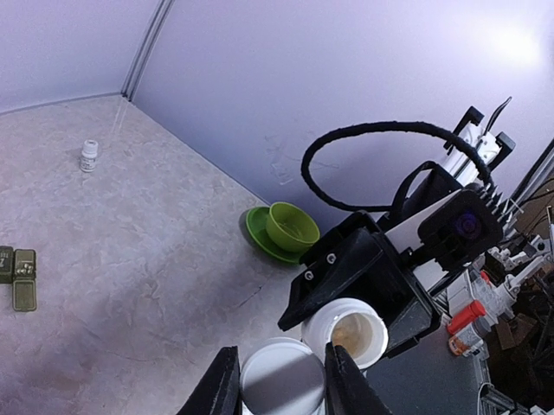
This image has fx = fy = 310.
How much distance separates the camera from the surface at [60, 206]?
14.8 inches
Tell me how far into the scene the surface at [91, 15] sits, measured from the camera.
19.7 inches
Estimate depth: the surface at [244, 114].
29.0 inches
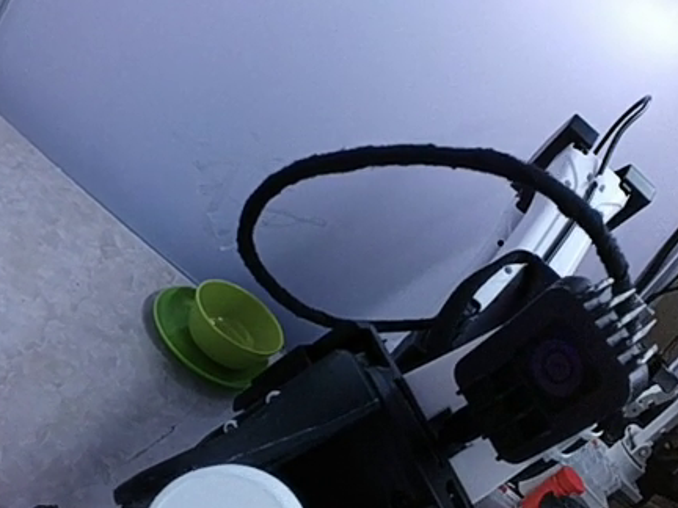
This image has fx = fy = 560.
How much distance separates the camera from the surface at [22, 101]?
29.6 inches
Tell me how far into the scene the surface at [455, 13] sits, measured from the camera.
25.5 inches
Estimate depth: the surface at [474, 203].
28.0 inches
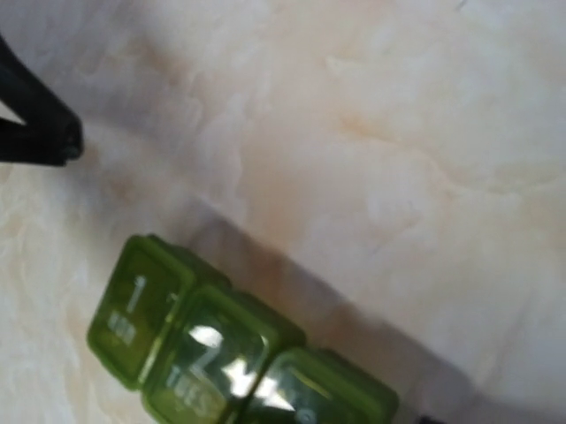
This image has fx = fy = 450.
How much distance separates the camera from the surface at [337, 32]?
5.4 inches
Tell me how far into the scene the surface at [256, 86] sits, measured from the camera.
5.8 inches
Estimate depth: the surface at [256, 350].
4.0 inches
